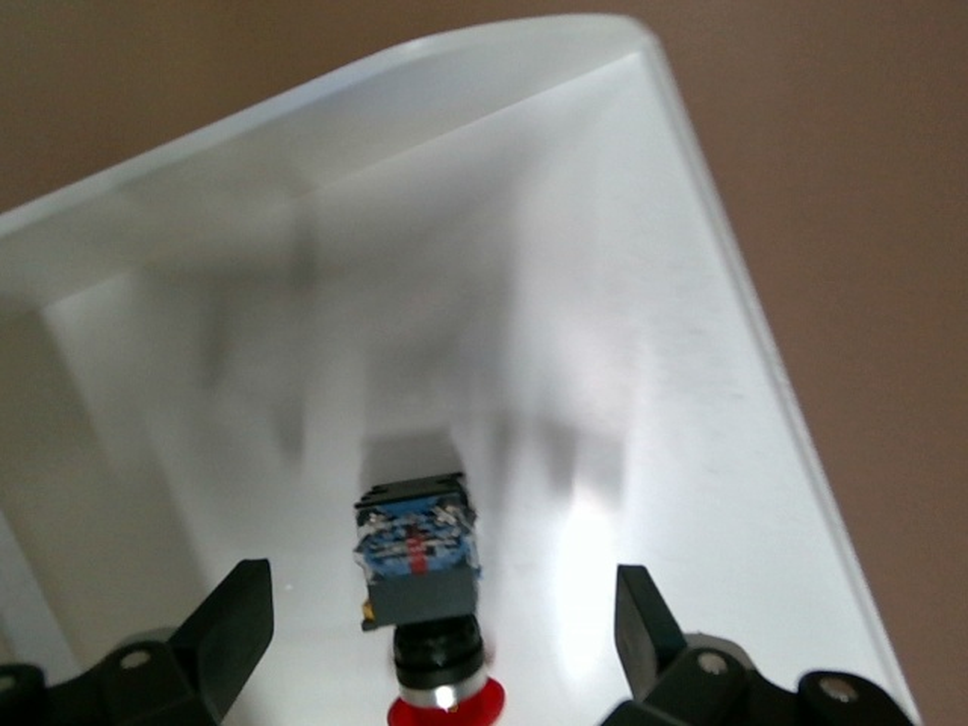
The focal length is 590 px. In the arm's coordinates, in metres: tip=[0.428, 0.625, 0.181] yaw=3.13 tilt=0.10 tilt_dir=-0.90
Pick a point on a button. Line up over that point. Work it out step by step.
Button: pixel (442, 610)
Spot straight below the gripper: (459, 543)
Gap right in the picture ≈ -0.006 m
Gap up in the picture ≈ -0.022 m
Picture right, in the arm's axes = (cos(yaw), sin(yaw)) = (cos(3.13), sin(3.13)) = (-1.000, 0.012)
Picture up, in the arm's axes = (-sin(yaw), cos(yaw)) = (-0.012, -1.000)
Move = gap right × picture right + gap up × picture up = -0.006 × (-1.000, 0.012) + (-0.022) × (-0.012, -1.000) = (0.006, 0.022) m
Goal = tip + move = (0.428, 0.625) + (0.006, 0.022) = (0.434, 0.647) m
Length of the move = √(0.006² + 0.022²) = 0.023 m
Lined up before the move (within 0.02 m)? 0.023 ≥ 0.02, so no
